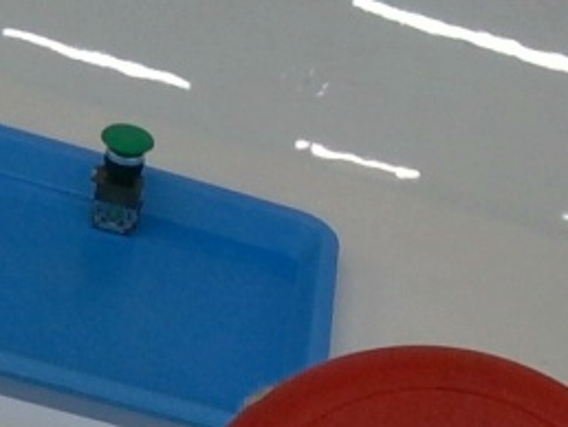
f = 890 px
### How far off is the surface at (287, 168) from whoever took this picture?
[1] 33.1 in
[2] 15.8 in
[1]

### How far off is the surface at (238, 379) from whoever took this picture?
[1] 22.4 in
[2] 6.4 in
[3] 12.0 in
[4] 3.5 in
[1]

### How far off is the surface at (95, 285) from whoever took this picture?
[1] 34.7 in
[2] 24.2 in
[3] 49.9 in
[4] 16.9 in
[2]

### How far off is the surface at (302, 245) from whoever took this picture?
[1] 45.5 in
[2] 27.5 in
[2]

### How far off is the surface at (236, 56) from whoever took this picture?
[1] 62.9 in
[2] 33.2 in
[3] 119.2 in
[2]

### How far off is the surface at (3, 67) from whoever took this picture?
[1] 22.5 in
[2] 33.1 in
[2]

